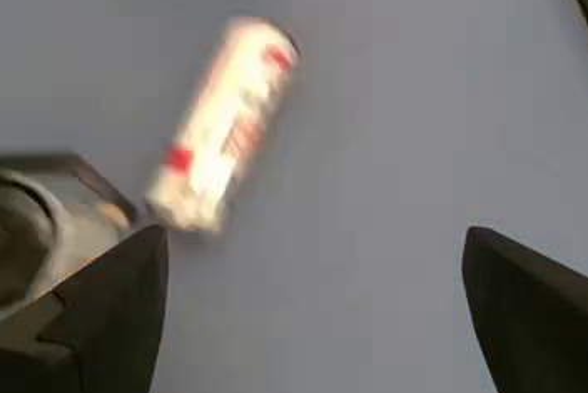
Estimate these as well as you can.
approx. length of the can at [249, 76] (metres): 0.159
the can at [249, 76]_width (metres): 0.054
